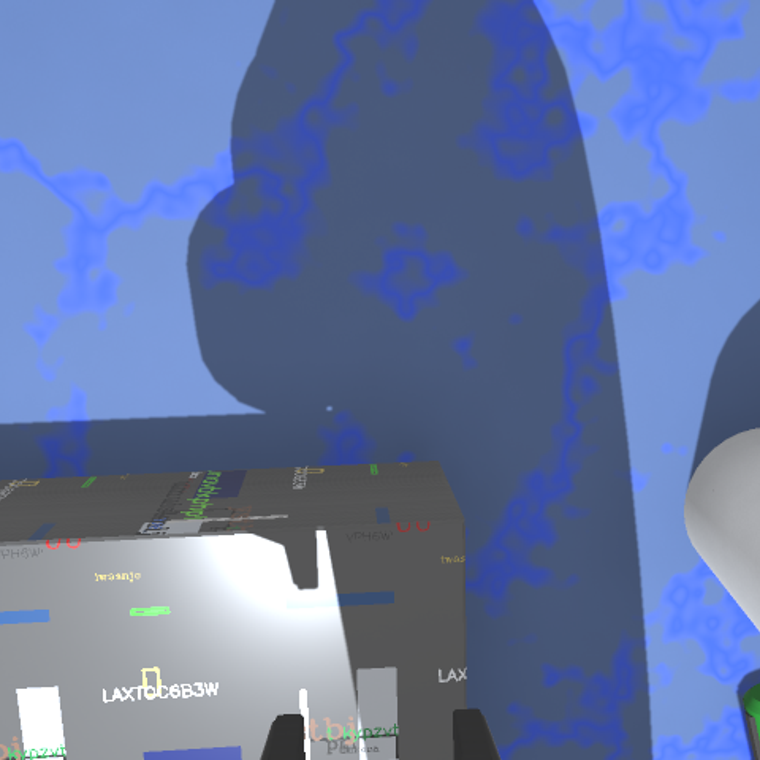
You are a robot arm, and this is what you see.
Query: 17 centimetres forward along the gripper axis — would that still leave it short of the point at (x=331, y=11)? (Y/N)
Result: N.
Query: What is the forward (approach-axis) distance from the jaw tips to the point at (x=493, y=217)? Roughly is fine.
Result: 10 centimetres.
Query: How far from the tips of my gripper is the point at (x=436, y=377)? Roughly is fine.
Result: 12 centimetres.
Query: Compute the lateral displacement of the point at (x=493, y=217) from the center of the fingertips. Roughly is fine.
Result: 4 centimetres to the right.
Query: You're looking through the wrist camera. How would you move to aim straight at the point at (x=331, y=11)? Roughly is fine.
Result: 1 centimetre to the left, 17 centimetres up.
